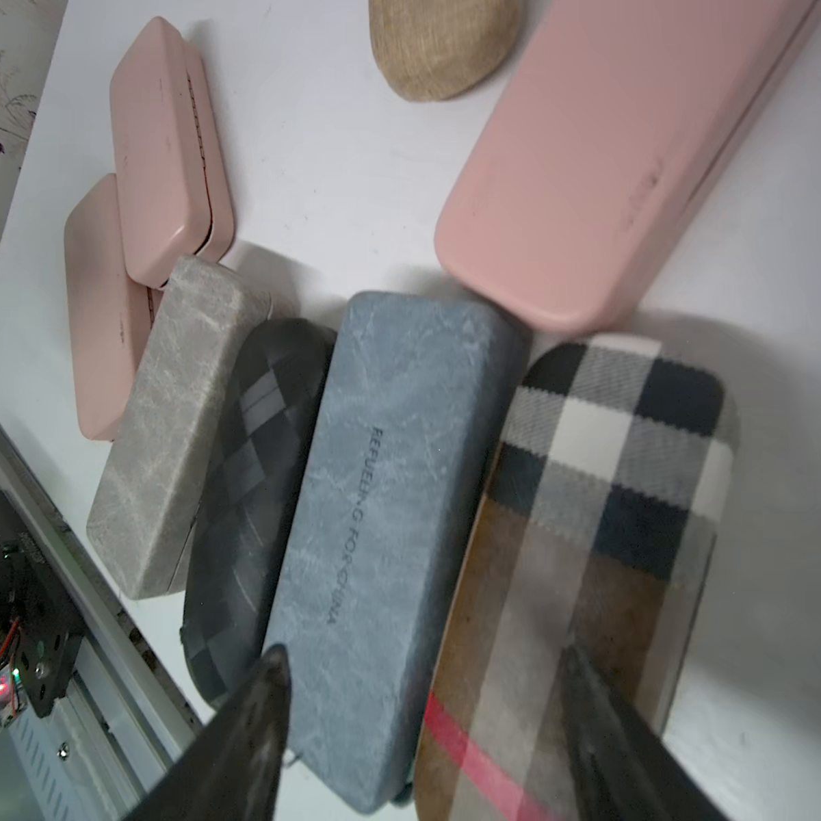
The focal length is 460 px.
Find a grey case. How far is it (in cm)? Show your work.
Pixel: (428, 360)
Endpoints: (312, 769), (445, 301)
Size in pixels = √((445 − 312)² + (769 − 301)²) = 487 px
True size ≈ 15.4 cm
Distance = focal length × true size / size in pixels = 460 × 15.4 / 487 = 14.5 cm
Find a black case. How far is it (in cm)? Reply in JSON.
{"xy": [278, 378], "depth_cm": 18.9}
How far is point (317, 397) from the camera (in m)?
0.183
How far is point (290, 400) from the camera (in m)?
0.184
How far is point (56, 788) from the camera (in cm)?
30.0
